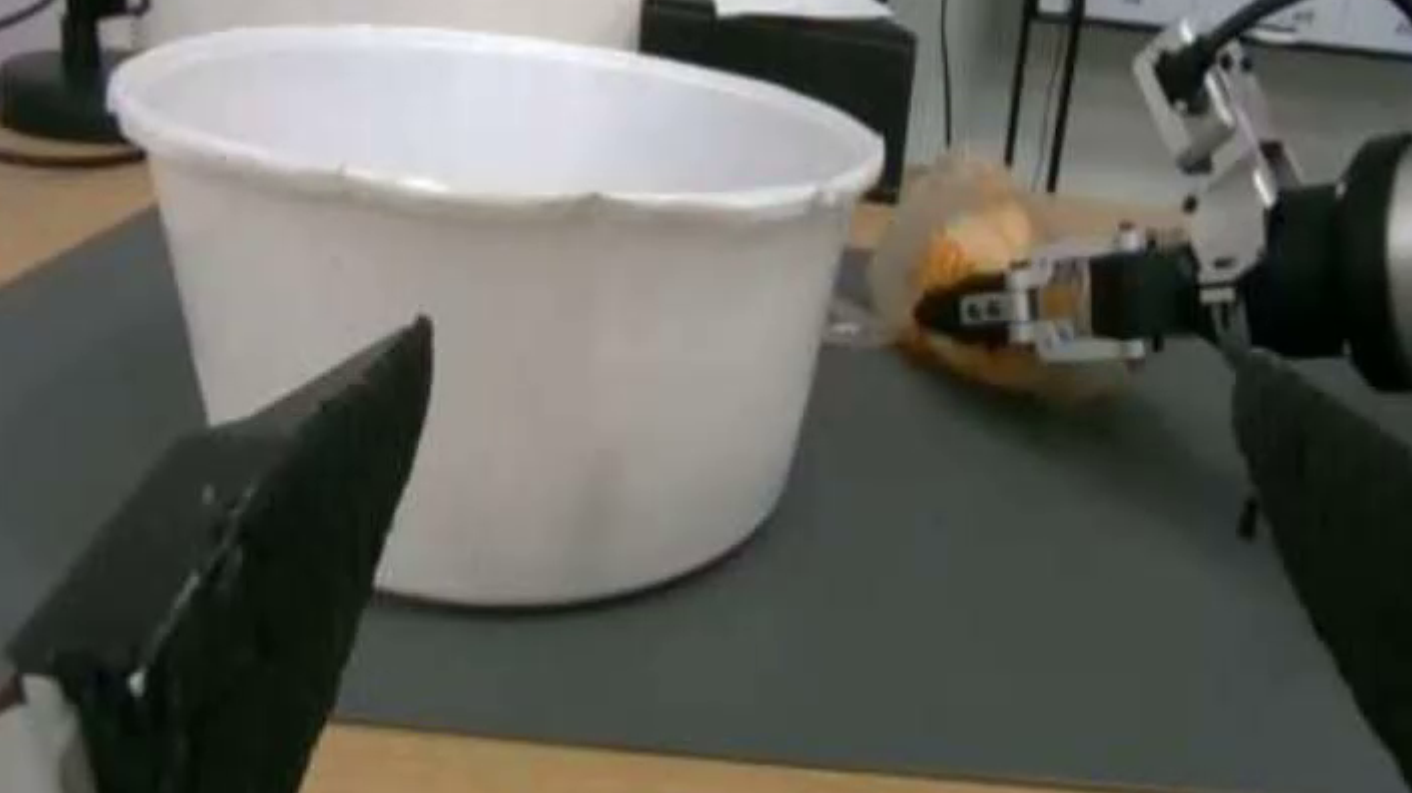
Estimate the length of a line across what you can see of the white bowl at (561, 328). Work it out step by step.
Actual span ~ 17.7 cm
Edges: (178, 290), (818, 354)
Apparent span = sqrt((818 - 178)**2 + (354 - 290)**2) = 643 px
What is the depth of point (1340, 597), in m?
0.103
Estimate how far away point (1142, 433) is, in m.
0.426
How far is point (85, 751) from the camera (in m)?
0.069
